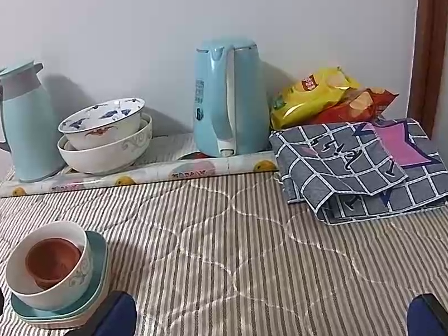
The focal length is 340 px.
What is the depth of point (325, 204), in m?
0.495
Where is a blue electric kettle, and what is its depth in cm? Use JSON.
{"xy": [229, 90], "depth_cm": 53.9}
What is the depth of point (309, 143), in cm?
54.7
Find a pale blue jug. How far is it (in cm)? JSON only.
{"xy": [24, 102], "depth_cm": 52.2}
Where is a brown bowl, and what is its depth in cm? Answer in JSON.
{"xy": [52, 259], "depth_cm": 35.8}
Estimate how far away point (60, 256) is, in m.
0.364
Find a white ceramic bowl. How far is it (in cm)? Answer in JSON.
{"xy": [62, 294], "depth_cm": 31.3}
